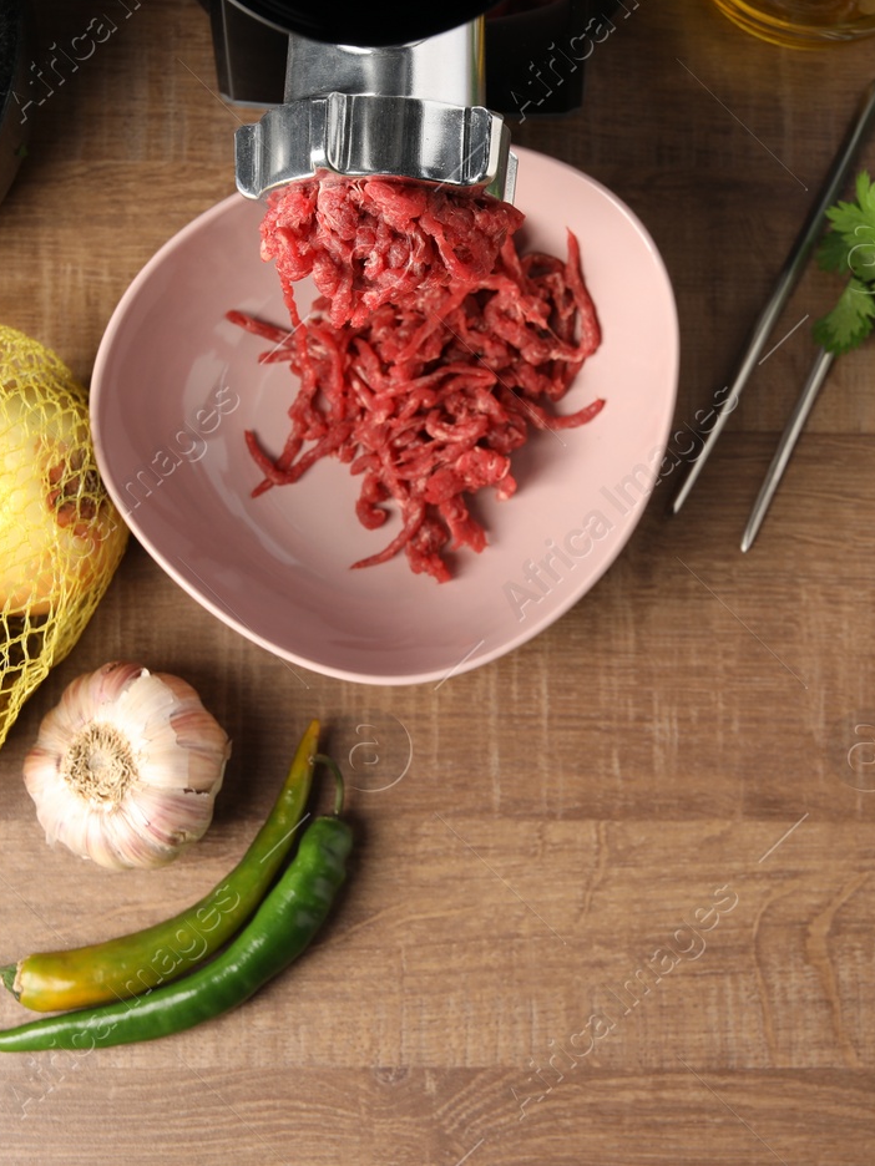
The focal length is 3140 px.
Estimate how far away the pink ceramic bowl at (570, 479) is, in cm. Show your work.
Endpoints: (89, 410), (674, 410)
Real size ~ 16.5 cm
Apparent size = 674 - 89 = 585 px
Distance from the camera = focal length * real size / apparent size = 3140 * 16.5 / 585 = 88.6 cm
